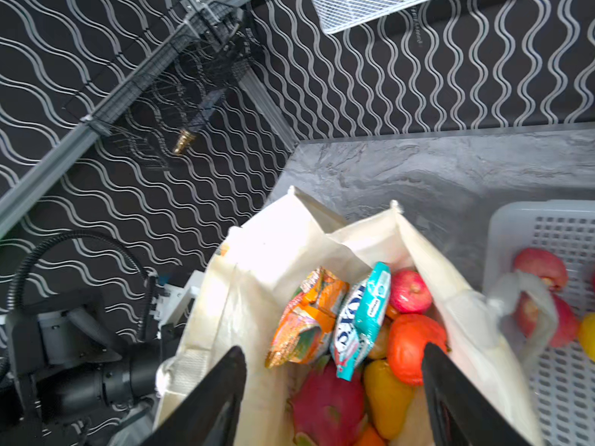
To touch the dragon fruit near <325, 407>, the robot must shift its gripper 0.8 cm left, 23.4 cm down and 10.9 cm forward.
To touch the pear near <384, 394>, the robot must shift its gripper 6.6 cm right, 24.6 cm down and 12.8 cm forward.
To line the gripper up with the apple near <410, 290>, it needs to move 10.4 cm right.
The axial distance from the jaws to the apple near <410, 290> is 19.7 cm.
